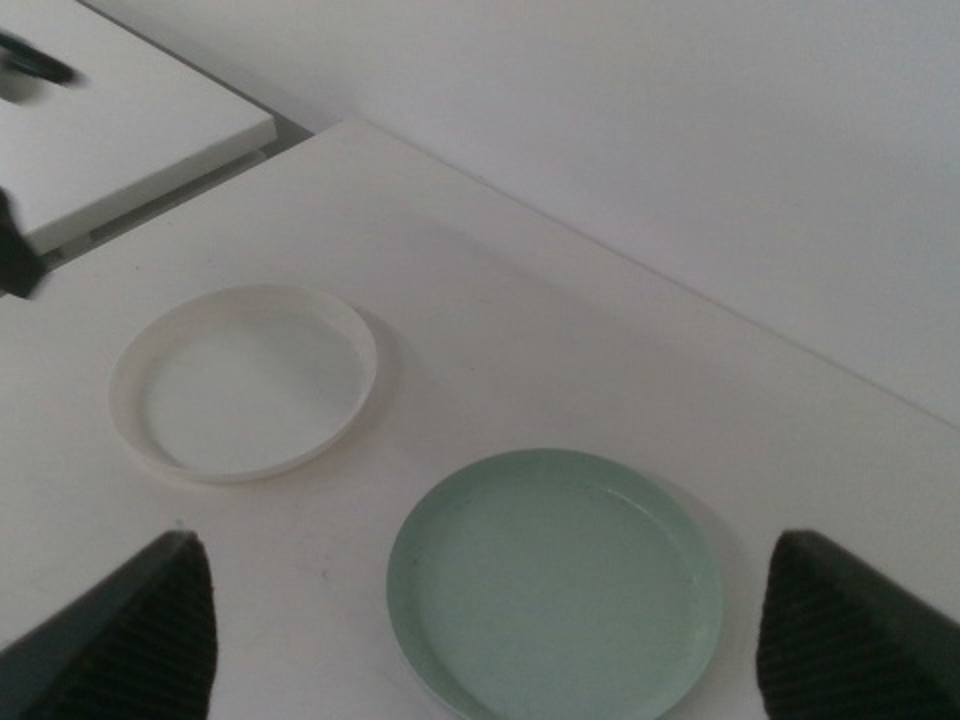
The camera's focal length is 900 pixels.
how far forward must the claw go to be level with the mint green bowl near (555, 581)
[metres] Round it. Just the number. 0.35
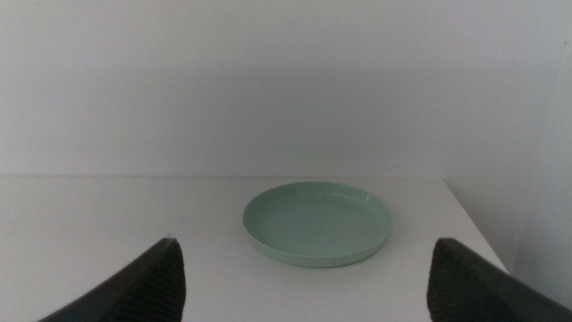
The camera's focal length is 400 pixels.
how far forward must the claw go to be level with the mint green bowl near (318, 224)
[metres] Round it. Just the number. 0.36
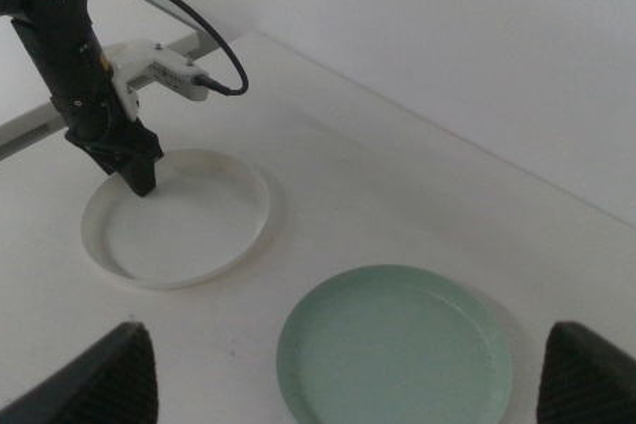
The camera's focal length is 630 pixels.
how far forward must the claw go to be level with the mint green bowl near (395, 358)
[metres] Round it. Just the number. 0.35
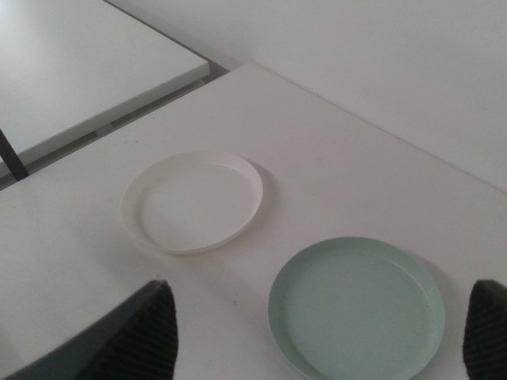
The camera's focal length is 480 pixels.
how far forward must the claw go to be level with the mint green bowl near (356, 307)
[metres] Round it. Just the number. 0.35
